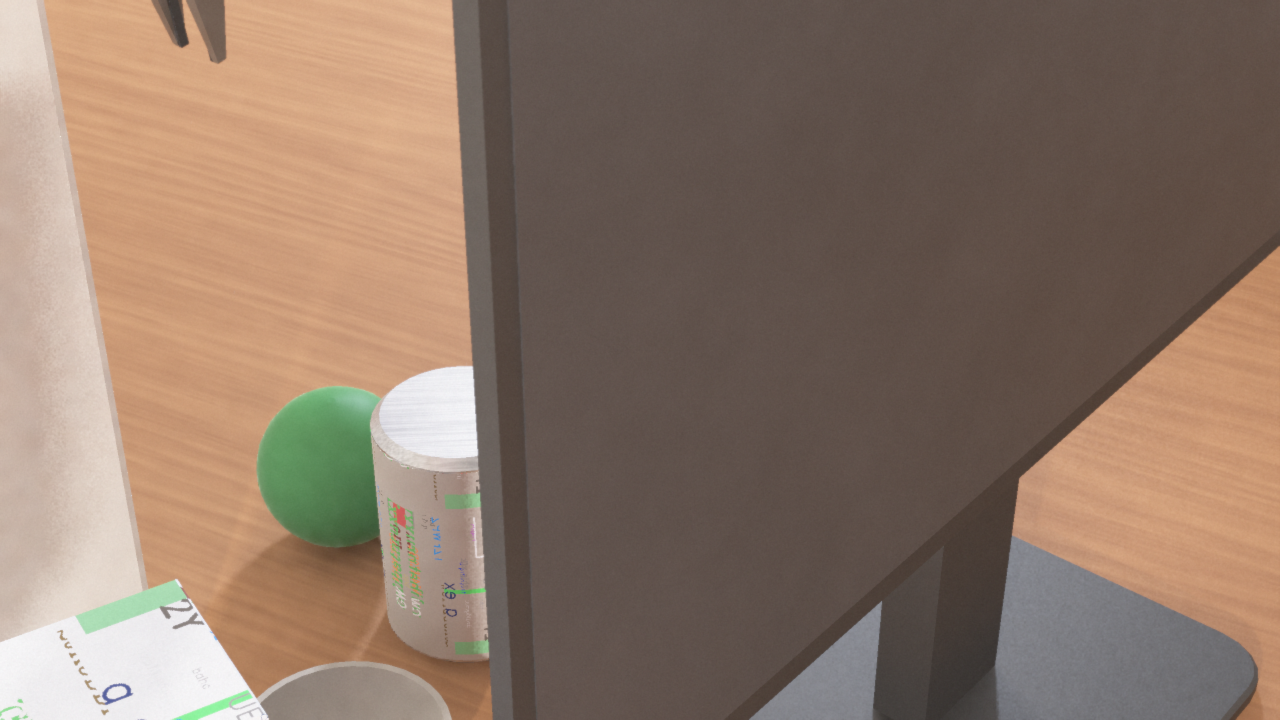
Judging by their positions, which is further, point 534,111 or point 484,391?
point 484,391

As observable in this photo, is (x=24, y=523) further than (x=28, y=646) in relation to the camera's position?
Yes

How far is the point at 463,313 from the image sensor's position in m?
1.10

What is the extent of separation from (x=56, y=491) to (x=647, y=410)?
28.5 centimetres

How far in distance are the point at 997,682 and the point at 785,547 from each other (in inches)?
9.60

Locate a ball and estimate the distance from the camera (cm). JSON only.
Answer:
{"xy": [322, 467], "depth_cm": 89.0}

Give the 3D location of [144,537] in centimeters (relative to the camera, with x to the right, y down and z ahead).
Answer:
(-23.2, 8.3, 94.3)

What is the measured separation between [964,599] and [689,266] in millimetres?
314

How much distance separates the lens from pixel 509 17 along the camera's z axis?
0.44 m

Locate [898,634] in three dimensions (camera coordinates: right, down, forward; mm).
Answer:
(103, 109, 804)

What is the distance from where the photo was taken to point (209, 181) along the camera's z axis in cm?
123.1

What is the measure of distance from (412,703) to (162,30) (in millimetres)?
739

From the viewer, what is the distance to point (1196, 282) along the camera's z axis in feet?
2.79

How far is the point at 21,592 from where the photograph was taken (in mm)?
727

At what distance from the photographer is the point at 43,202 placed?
68.6cm

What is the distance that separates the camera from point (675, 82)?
1.640 ft

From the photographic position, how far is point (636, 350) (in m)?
0.53

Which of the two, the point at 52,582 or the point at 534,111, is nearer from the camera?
the point at 534,111
